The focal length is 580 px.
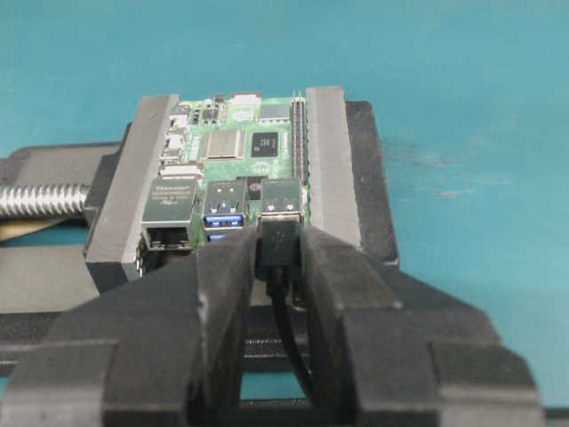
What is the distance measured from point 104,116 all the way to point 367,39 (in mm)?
189

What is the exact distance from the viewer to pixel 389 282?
9.7cm

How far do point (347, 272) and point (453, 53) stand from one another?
32.3 cm

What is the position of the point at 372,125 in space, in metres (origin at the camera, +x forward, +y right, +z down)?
(0.245, 0.039, -0.040)

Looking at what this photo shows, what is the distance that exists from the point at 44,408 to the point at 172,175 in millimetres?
158

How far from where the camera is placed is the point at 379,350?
0.075m

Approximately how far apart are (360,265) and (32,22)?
462 mm

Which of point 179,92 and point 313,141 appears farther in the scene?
point 179,92

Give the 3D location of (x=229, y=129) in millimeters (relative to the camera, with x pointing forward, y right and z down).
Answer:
(239, -21, -38)

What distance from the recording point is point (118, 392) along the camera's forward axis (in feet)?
0.214

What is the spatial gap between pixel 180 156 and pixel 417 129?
0.154 metres

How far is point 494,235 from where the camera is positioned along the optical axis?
0.856ft

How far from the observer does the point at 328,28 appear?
1.398ft

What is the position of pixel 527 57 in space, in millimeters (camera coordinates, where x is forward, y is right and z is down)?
(375, 160, -106)

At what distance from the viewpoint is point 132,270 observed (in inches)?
7.48

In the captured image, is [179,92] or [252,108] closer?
[252,108]

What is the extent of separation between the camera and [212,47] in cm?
41.5

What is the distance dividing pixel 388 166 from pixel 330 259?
0.649 feet

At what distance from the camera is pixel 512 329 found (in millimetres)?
224

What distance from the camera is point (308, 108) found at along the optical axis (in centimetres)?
24.5

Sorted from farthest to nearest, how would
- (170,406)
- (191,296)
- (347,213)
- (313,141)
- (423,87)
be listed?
(423,87) → (313,141) → (347,213) → (191,296) → (170,406)

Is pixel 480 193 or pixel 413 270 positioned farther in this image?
pixel 480 193

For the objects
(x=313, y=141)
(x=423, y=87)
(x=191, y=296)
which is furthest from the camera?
(x=423, y=87)
